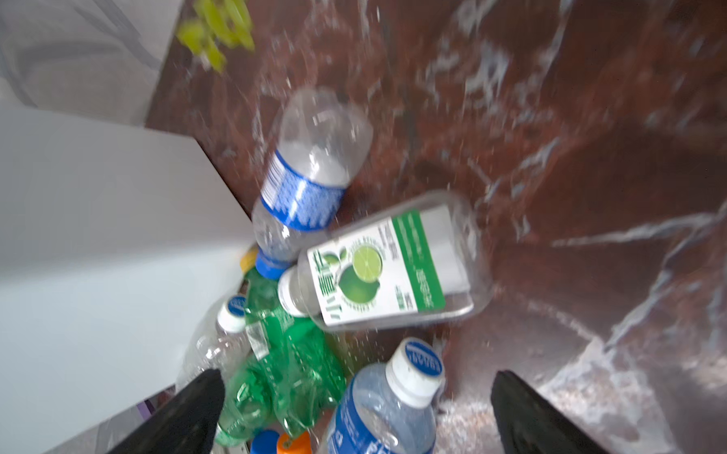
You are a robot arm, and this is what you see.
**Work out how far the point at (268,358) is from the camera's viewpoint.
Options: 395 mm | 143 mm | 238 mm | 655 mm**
238 mm

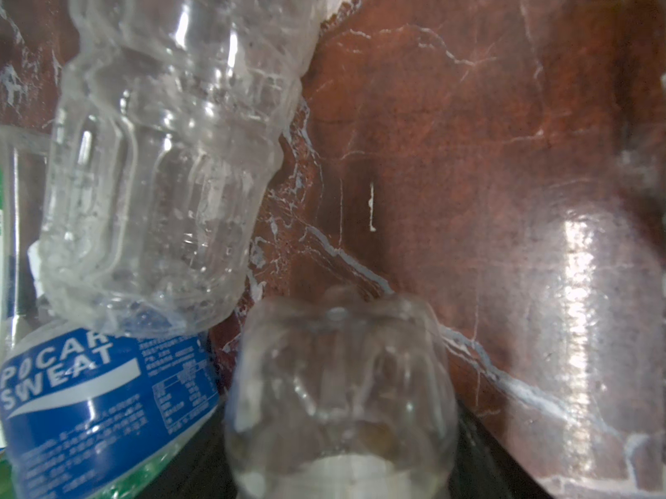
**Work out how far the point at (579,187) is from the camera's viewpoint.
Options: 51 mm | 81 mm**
81 mm

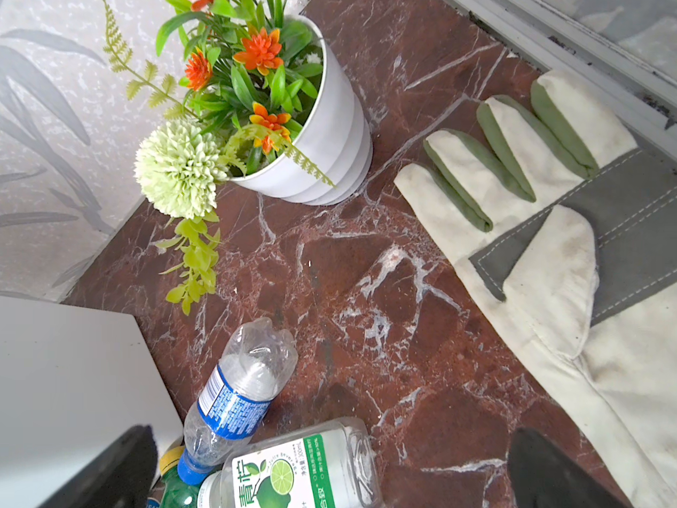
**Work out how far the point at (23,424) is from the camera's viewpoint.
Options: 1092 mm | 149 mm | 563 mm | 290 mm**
290 mm

